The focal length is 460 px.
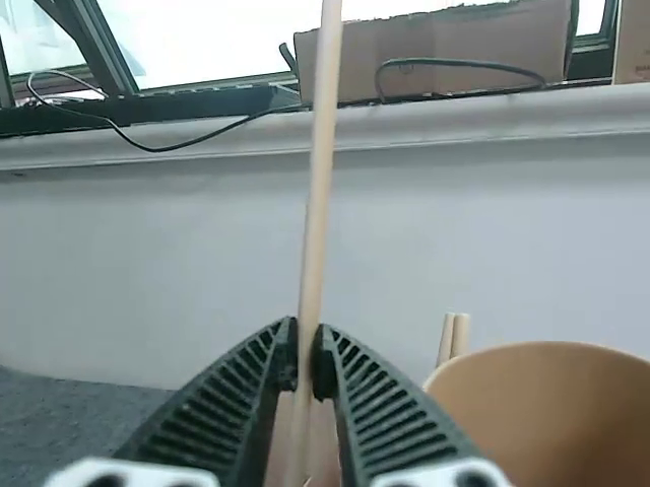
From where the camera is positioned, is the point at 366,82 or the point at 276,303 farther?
the point at 276,303

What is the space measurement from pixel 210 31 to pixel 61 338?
501 mm

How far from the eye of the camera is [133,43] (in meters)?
0.771

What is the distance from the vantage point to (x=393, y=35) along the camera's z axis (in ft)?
0.951

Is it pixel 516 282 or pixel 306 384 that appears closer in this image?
pixel 306 384

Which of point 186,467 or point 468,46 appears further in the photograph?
point 468,46

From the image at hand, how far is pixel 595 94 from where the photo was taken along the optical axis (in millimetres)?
268

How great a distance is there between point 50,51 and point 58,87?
7.8 centimetres

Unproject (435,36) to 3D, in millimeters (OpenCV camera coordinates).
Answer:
(60, -128, 282)

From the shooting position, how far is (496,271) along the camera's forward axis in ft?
1.154

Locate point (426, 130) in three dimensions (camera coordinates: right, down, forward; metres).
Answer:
(0.059, -0.075, 0.303)

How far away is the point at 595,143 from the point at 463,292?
14.0 cm

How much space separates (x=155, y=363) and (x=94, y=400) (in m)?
0.072

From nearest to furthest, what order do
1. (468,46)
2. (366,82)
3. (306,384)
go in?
(306,384), (468,46), (366,82)

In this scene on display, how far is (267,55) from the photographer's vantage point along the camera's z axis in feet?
2.352

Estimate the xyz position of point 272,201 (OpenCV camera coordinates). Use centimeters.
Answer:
(-5.5, -3.6, 38.7)

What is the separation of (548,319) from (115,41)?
2.562 feet

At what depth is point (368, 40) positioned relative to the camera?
0.297 meters

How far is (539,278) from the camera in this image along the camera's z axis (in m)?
0.344

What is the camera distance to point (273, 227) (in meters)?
0.396

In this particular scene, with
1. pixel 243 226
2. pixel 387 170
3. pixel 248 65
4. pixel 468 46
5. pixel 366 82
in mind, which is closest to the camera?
pixel 468 46

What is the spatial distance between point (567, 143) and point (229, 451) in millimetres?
302

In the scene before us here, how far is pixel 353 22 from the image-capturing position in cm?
29.6
